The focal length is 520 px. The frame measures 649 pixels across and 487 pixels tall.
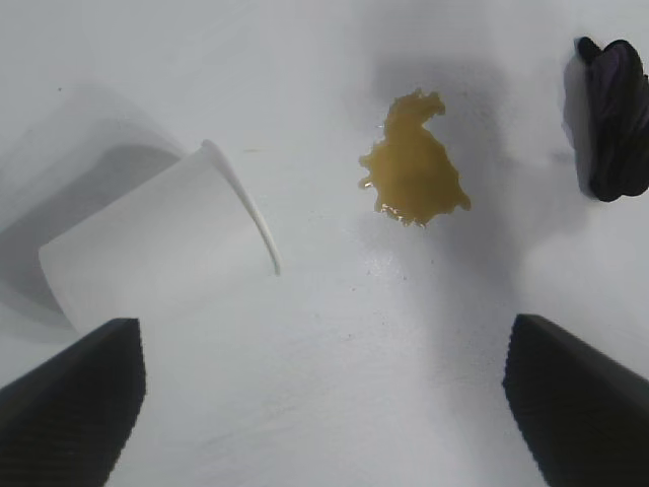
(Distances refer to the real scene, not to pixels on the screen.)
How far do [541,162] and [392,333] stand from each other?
153 mm

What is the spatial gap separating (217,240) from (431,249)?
154 mm

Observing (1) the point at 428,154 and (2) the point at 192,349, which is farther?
(1) the point at 428,154

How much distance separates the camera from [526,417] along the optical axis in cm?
11.5

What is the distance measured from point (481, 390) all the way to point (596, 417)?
0.25 metres

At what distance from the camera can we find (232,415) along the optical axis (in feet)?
0.85

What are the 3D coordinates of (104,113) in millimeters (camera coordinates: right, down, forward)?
(-101, -52, 235)

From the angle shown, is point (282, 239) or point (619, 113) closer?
point (282, 239)

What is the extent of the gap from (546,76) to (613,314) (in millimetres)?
169

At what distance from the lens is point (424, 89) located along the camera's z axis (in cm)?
31.2

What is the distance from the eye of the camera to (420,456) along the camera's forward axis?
1.011 feet

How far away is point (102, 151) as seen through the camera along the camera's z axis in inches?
9.22

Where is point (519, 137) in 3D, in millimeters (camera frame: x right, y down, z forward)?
(122, -60, 340)

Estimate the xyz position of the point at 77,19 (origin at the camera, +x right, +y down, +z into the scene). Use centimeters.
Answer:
(-11.1, -9.2, 23.1)

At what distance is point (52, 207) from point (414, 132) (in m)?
0.19

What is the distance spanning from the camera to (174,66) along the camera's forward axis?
0.25 metres

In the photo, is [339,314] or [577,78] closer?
[339,314]

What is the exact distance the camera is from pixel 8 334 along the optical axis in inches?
8.55

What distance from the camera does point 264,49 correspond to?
26.9cm

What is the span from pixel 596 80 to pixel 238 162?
0.757ft

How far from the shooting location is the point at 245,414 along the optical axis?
10.29 inches
